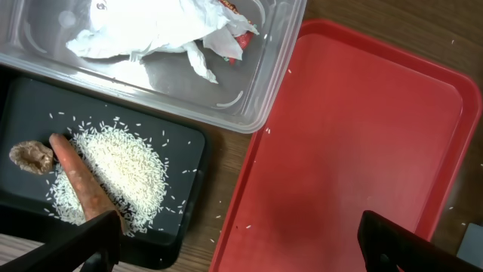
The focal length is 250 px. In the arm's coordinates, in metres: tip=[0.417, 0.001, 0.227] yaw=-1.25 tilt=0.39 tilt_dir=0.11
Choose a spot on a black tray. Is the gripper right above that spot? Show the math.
Black tray: at (32, 98)
Where the gripper would land: (226, 148)
Error right in the picture: about -0.240 m
Error up in the picture: about 0.062 m
Picture right, in the arm's axes = (cos(yaw), sin(yaw)) = (cos(-1.25), sin(-1.25)) = (0.315, -0.949)
Picture up, in the arm's axes = (-sin(yaw), cos(yaw)) = (0.949, 0.315)
Move = error right * picture right + error up * picture up = -0.240 * (0.315, -0.949) + 0.062 * (0.949, 0.315) = (-0.017, 0.247) m
Target = tip + move = (0.417, 0.001) + (-0.017, 0.247) = (0.400, 0.248) m
Length of the move = sqrt((-0.017)^2 + 0.247^2) = 0.248 m
Lined up (within 0.02 m)? 0.248 >= 0.02, so no
